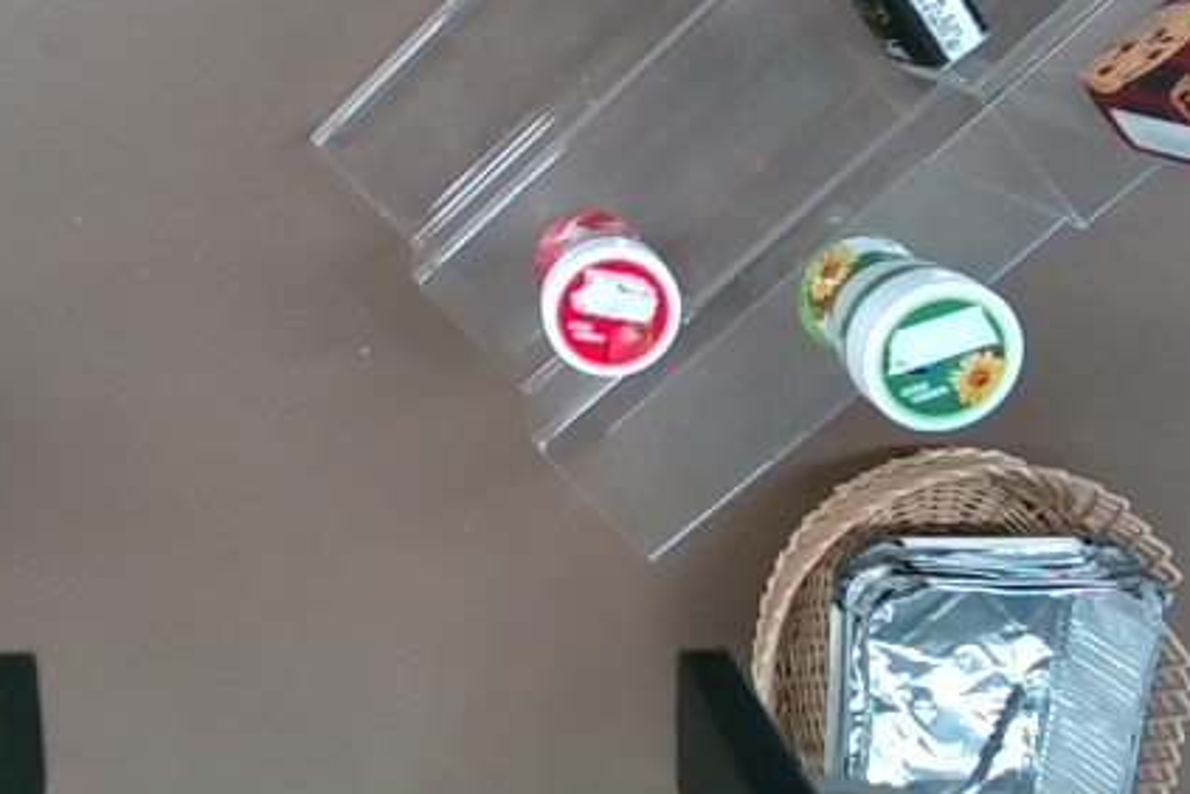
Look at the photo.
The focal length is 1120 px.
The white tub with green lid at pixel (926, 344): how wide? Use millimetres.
The breadth of the white tub with green lid at pixel (926, 344) is about 50 mm.
